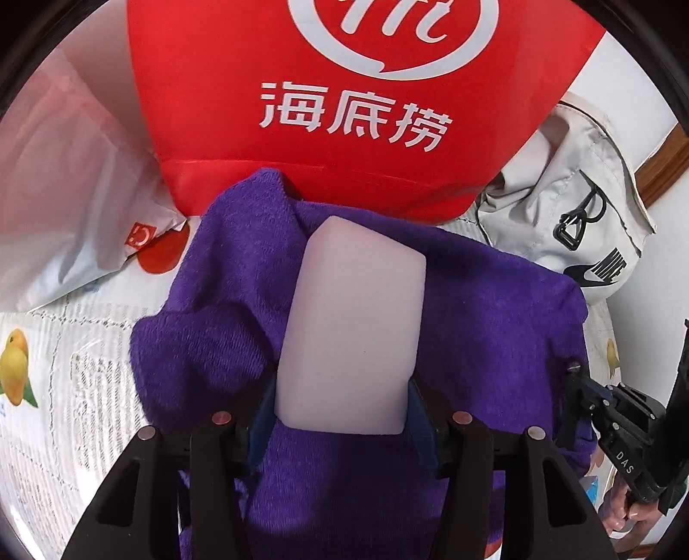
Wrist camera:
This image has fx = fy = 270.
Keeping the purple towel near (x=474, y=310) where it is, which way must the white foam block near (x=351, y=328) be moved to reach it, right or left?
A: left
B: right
B: right
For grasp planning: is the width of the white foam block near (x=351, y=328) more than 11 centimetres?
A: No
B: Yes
A: No
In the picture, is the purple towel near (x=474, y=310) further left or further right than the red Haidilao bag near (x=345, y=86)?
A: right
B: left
A: right
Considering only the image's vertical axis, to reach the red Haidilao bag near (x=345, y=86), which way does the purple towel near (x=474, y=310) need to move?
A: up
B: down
A: up
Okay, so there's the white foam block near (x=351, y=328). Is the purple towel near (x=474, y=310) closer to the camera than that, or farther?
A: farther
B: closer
A: farther
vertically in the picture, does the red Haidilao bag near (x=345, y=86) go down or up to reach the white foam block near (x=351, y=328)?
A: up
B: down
B: down
